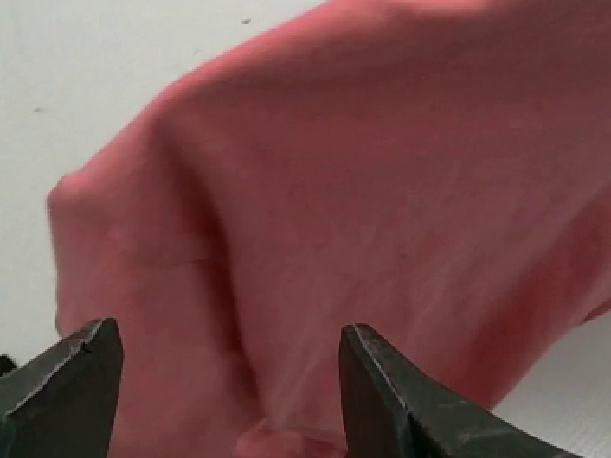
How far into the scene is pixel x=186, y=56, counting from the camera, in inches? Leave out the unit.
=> 24.5
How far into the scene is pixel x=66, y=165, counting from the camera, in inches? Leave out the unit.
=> 22.7
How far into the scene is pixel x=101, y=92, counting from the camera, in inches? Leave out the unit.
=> 23.9
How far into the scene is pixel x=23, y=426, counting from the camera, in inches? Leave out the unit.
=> 3.4
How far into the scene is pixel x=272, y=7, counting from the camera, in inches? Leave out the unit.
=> 25.4
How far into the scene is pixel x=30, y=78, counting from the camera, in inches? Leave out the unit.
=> 24.1
